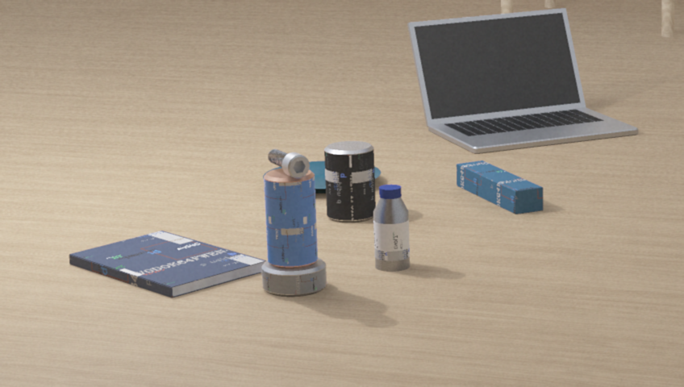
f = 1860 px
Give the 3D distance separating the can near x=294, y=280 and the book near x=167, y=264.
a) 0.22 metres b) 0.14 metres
a)
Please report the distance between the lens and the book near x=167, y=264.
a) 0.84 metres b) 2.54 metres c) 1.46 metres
b)
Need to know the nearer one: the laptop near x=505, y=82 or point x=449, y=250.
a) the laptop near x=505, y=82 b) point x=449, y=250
b)
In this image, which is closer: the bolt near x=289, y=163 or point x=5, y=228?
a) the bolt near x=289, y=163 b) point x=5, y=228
a)
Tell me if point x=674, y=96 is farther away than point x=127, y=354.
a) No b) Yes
b)
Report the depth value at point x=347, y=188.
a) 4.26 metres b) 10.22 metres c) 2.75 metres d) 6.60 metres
c)
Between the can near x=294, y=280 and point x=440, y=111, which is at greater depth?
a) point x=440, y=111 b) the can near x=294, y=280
a)
